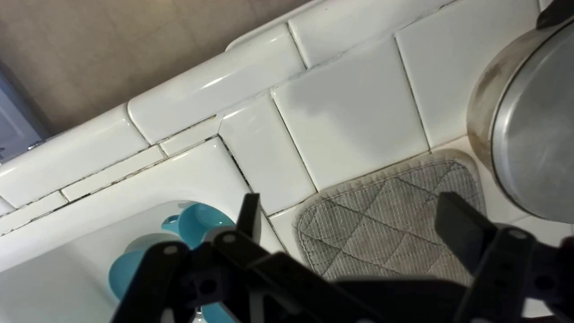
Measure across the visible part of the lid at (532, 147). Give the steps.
Real size ≈ 11.8 cm
Opposite edges: (532, 54), (532, 213)
Size in pixels = 213 − 54 = 159 px
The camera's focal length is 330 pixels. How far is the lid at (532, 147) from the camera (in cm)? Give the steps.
Depth = focal length × real size / size in pixels = 330 × 11.8 / 159 = 24.5 cm
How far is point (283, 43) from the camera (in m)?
0.26
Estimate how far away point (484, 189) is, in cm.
31.7
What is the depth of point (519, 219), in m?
0.33
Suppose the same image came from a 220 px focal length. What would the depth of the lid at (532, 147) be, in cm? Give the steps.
Depth = focal length × real size / size in pixels = 220 × 11.8 / 159 = 16.3 cm
